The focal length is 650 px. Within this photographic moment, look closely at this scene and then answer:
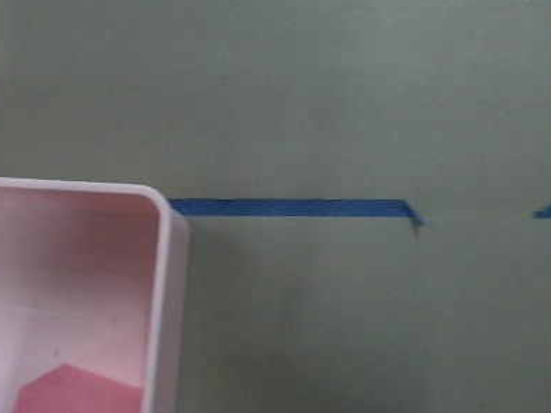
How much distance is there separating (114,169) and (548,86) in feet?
0.826

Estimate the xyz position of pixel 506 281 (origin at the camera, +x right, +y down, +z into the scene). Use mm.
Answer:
(128, 42, 366)

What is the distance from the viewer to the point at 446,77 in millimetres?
372

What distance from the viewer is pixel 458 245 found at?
1.208ft

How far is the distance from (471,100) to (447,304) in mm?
116

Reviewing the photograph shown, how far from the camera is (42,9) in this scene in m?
0.385

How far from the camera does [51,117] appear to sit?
15.05 inches

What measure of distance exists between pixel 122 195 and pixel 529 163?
225 mm

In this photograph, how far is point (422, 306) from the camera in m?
0.368

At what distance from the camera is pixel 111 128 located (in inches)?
14.97

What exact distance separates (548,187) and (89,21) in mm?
282

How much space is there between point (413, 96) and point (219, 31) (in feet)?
0.388

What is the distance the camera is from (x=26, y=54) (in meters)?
0.385

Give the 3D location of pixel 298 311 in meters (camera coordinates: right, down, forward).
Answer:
(0.013, 0.060, 0.372)

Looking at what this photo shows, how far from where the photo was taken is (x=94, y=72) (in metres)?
0.382

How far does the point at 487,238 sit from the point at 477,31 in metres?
0.117

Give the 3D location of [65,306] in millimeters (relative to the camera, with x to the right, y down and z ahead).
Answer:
(-123, 59, 376)

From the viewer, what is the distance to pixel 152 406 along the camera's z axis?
0.275 m
